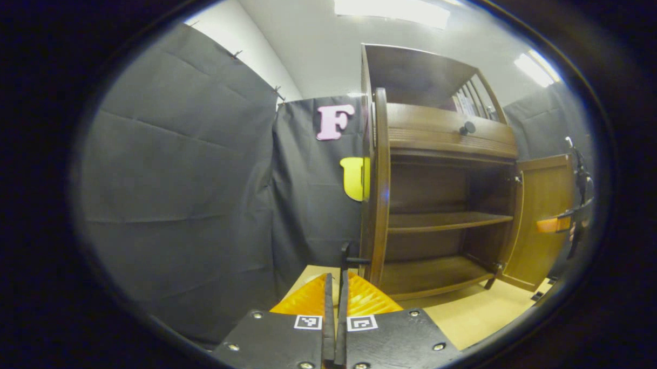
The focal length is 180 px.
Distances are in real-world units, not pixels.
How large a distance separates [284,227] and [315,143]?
2.241 feet

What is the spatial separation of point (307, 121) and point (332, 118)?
18.8 centimetres

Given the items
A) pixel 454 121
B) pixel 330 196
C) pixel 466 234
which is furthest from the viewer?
pixel 330 196

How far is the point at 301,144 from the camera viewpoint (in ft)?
3.879

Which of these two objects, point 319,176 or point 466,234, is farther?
point 319,176

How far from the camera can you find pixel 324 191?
1088 millimetres

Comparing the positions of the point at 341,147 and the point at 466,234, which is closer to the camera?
the point at 466,234

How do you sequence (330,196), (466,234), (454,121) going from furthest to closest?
(330,196) → (466,234) → (454,121)

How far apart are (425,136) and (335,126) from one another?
3.059ft

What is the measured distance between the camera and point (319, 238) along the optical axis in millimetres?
1040

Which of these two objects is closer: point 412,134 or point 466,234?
point 412,134

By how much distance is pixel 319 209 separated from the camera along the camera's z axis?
1.072 m

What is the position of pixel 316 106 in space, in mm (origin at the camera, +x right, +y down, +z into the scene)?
(-101, -703, 1233)

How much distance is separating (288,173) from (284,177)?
0.162 ft

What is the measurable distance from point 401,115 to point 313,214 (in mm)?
860

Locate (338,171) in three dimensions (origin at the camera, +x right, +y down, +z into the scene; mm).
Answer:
(65, -96, 1097)

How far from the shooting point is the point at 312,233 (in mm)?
1055

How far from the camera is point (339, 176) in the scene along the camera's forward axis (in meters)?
1.087

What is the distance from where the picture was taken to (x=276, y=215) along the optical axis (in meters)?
1.129

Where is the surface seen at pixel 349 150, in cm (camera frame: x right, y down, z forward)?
(13.8, -25.2, 111.0)

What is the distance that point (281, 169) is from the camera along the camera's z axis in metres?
1.164

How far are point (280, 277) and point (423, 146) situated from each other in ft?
4.139

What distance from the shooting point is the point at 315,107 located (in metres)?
1.232
